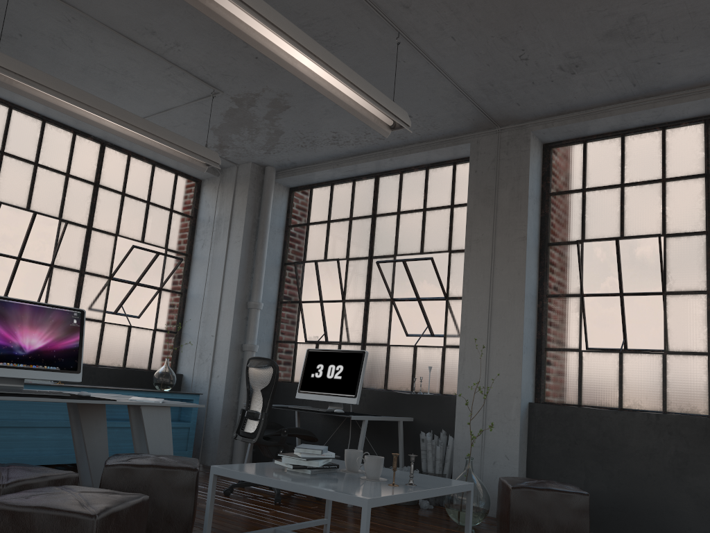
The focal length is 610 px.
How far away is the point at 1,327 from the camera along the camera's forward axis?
362 centimetres

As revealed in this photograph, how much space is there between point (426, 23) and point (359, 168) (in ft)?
8.23

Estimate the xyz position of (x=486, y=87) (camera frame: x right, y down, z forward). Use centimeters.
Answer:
(101, -152, 474)

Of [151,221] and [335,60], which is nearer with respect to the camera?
[335,60]

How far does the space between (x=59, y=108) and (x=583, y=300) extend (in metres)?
4.17

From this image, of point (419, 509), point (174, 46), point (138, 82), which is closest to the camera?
point (174, 46)

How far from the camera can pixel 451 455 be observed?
5.12m

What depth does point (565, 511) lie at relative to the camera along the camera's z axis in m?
3.61

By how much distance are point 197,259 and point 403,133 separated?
9.34ft

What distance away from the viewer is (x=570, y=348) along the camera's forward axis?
4.99 m

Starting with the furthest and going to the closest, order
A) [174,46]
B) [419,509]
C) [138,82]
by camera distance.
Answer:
1. [138,82]
2. [419,509]
3. [174,46]

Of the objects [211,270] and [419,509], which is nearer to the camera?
[419,509]

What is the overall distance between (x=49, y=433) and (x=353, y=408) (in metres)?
2.66

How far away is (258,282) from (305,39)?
375 cm

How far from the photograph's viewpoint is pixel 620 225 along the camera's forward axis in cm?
495

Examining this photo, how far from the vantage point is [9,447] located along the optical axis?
187 inches

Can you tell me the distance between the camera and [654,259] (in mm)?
4675

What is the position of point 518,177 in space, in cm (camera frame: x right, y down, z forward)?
(139, -90, 522)

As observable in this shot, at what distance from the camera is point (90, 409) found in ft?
14.6

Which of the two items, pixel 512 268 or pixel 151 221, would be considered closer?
pixel 512 268

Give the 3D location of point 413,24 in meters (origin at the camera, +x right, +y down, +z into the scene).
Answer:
(0.38, -1.70, 4.03)

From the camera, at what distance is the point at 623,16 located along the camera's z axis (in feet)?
12.3

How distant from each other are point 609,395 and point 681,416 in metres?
0.56
